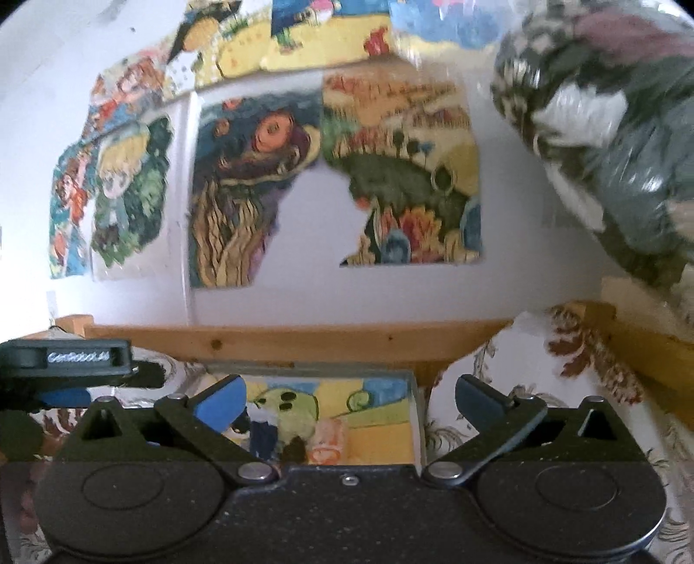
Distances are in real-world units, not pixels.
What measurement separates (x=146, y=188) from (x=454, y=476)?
28.59 inches

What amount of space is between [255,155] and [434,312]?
1.379 ft

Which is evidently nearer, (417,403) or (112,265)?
(417,403)

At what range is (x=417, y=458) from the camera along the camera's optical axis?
0.321m

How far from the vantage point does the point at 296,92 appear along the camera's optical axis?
19.92 inches

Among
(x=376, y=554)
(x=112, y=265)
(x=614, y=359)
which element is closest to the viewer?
(x=376, y=554)

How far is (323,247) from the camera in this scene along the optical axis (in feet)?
1.765

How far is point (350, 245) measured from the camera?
1.748 feet

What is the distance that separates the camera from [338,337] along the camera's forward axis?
0.483 meters

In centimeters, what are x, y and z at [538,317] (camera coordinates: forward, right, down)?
(35.4, 23.3, 2.3)

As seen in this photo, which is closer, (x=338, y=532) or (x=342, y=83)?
(x=338, y=532)

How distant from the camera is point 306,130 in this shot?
514 millimetres

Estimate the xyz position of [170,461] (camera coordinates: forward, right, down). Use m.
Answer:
(0.053, -0.037, 0.033)

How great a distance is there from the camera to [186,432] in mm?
67

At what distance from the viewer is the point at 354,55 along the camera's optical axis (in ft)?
1.560

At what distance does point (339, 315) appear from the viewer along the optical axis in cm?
54.7

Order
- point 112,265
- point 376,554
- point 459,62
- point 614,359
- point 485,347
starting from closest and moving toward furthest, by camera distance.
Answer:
point 376,554 < point 614,359 < point 485,347 < point 459,62 < point 112,265

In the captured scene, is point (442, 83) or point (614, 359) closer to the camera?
point (614, 359)

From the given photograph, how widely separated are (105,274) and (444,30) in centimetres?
89.7

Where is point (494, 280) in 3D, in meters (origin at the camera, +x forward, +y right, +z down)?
(0.512, 0.243, -0.031)

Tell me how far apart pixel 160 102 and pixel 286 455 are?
2.404 feet

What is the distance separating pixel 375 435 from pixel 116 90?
0.971 meters

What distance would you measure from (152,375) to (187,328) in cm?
37.2
